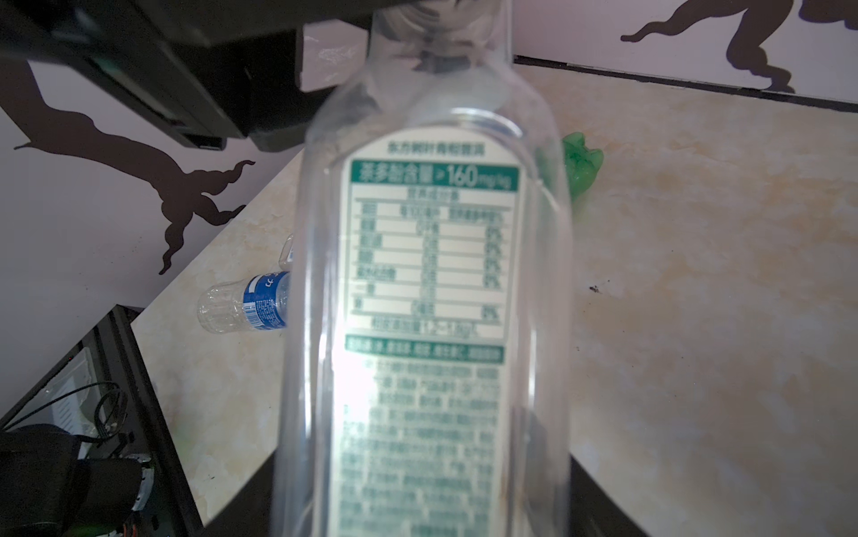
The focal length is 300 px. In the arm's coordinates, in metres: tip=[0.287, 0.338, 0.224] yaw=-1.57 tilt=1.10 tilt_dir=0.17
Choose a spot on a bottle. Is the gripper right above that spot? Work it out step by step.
Bottle: at (242, 304)
Spot straight below the gripper: (487, 458)
Gap right in the picture ≈ -0.253 m
Gap up in the picture ≈ 0.143 m
Picture right, in the arm's axes = (cos(yaw), sin(yaw)) = (cos(-1.57), sin(-1.57)) = (0.001, -1.000)
Picture up, in the arm's axes = (-sin(yaw), cos(yaw)) = (1.000, 0.001)
Move = gap right · picture right + gap up · picture up = -0.253 · (0.001, -1.000) + 0.143 · (1.000, 0.001) = (0.143, 0.253) m
Target = tip + move = (0.287, 0.338) + (0.143, 0.253) = (0.430, 0.591) m
Distance to move = √(0.143² + 0.253²) = 0.291 m
Lined up (within 0.02 m)? 0.291 ≥ 0.02, so no
